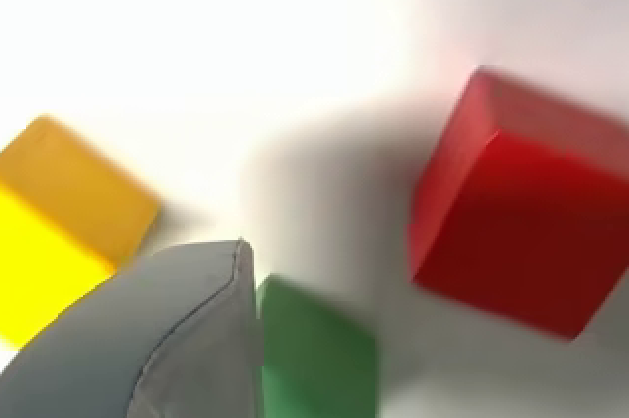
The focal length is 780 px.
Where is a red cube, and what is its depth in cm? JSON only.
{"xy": [540, 195], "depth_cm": 15.7}
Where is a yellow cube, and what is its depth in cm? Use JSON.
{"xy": [52, 218], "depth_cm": 18.0}
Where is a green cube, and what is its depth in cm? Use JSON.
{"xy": [320, 369], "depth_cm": 20.4}
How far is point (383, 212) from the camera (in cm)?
20.6
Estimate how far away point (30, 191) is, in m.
0.181
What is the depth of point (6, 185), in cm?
17.7
